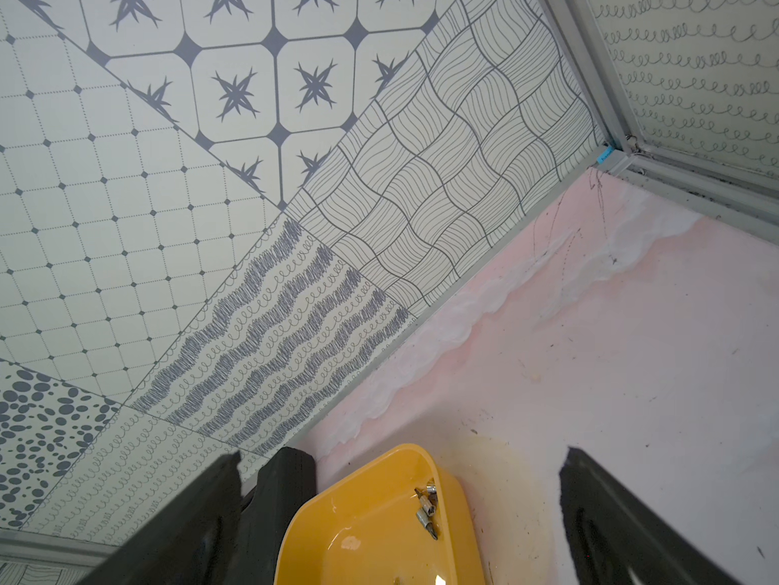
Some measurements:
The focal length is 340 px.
Input: How far is the storage box at pixel (x=362, y=535) from my fingertips in cm? Answer in a sentence.
Output: The gap from the gripper tips to the storage box at pixel (x=362, y=535) is around 39.4 cm.
